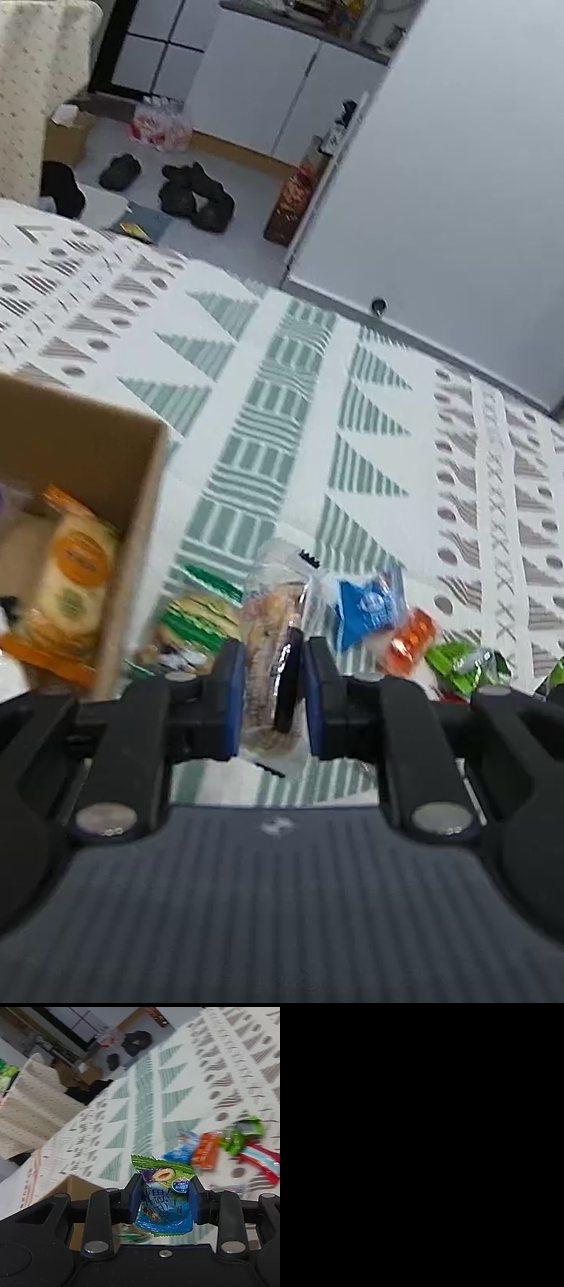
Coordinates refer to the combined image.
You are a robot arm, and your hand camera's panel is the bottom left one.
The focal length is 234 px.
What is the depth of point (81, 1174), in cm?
53.1
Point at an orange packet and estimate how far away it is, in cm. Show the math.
Location: (206, 1154)
Endpoints: (201, 1169), (211, 1132)
Size in the image = sqrt((211 - 201)^2 + (1169 - 1132)^2) = 38 px
Real size: about 5.1 cm
Distance = focal length * real size / size in the image = 234 * 5.1 / 38 = 31.4 cm
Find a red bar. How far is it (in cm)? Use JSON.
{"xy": [263, 1167], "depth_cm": 23.5}
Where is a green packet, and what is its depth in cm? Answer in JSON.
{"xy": [243, 1133], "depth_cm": 26.8}
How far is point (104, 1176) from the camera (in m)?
0.454
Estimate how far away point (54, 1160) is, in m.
0.718
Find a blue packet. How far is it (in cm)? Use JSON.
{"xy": [179, 1151], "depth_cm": 31.5}
